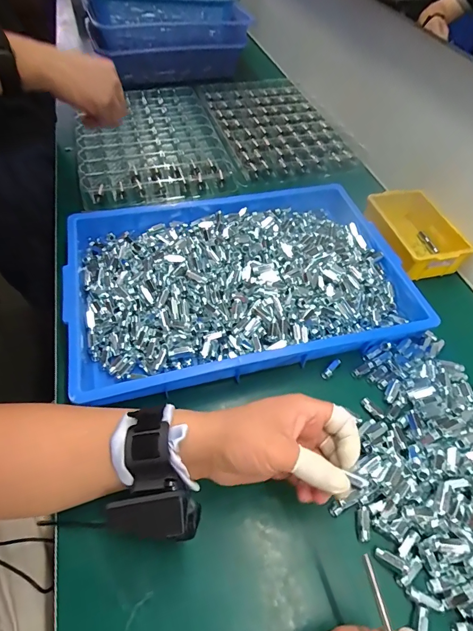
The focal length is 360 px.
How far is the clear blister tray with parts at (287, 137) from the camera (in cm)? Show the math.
Opposite edges: (197, 87), (357, 162)
Physical span ≈ 37.4 cm
Span in the image = √((357 - 197)² + (162 - 87)²) = 177 px
Depth = focal length · physical span / span in the image = 360 · 37.4 / 177 = 76.1 cm
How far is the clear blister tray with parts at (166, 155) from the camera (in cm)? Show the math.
Opposite edges: (77, 171), (227, 152)
Physical span ≈ 29.0 cm
Span in the image = √((227 - 77)² + (171 - 152)²) = 151 px
Depth = focal length · physical span / span in the image = 360 · 29.0 / 151 = 69.1 cm
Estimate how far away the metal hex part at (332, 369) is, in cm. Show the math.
Opposite edges: (339, 358), (323, 379)
Physical span ≈ 3.0 cm
Span in the image = √((339 - 323)² + (379 - 358)²) = 26 px
Depth = focal length · physical span / span in the image = 360 · 3.0 / 26 = 41.5 cm
